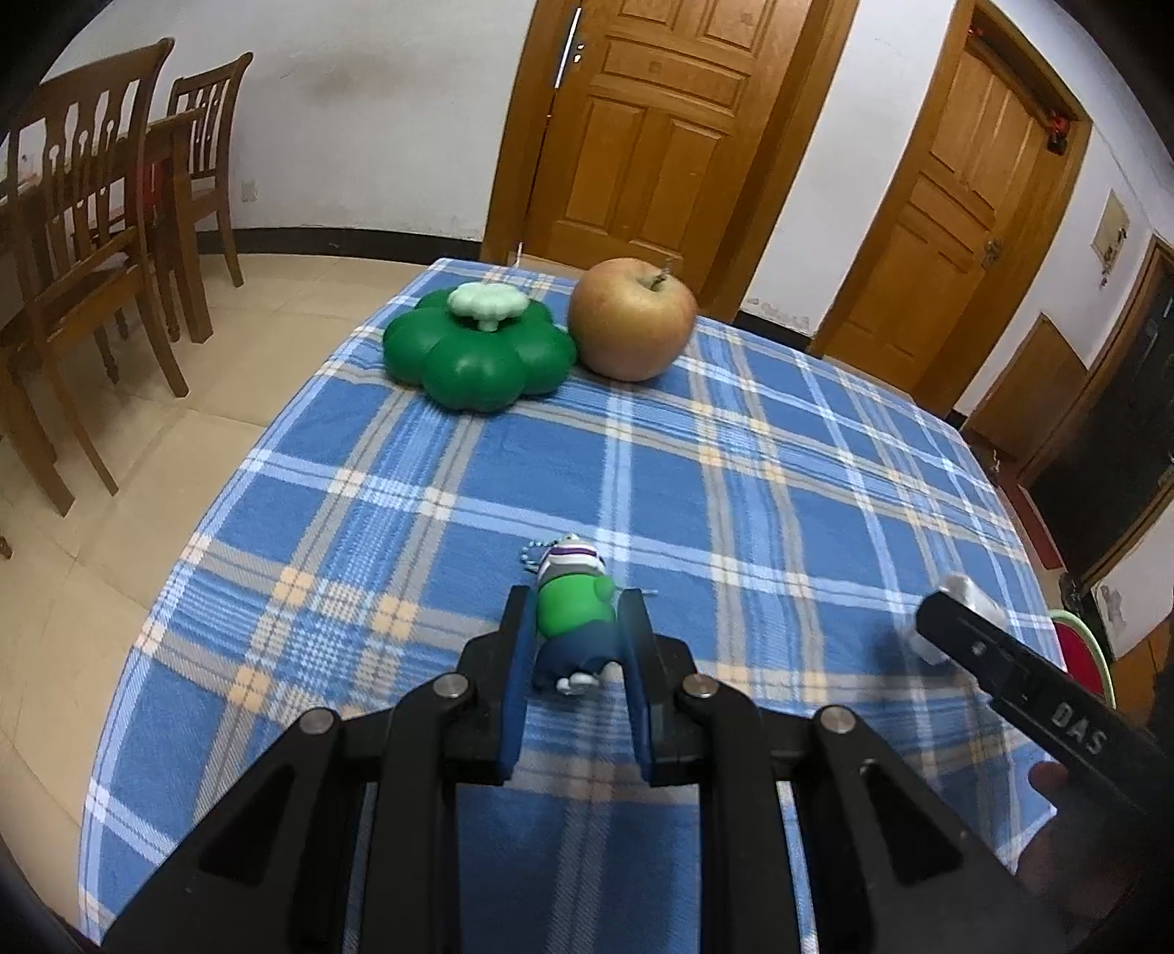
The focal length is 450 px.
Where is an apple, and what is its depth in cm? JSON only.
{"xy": [629, 316], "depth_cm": 20.7}
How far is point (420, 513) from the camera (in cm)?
15.6
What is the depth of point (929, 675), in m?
0.153
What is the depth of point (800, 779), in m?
0.063
